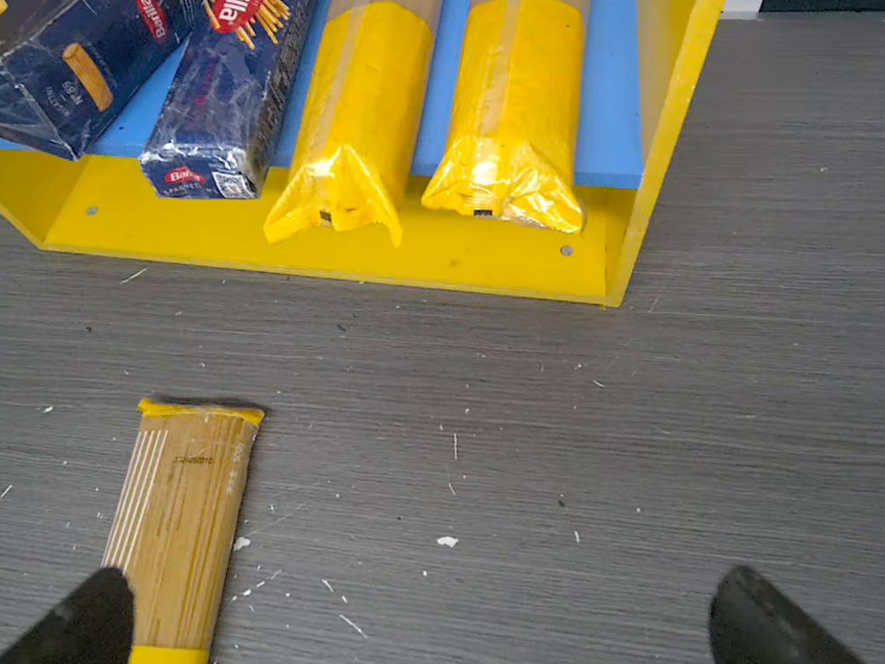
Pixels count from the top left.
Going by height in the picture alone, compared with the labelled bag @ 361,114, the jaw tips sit lower.
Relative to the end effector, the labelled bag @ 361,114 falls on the left.
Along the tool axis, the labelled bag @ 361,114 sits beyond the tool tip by 26cm.
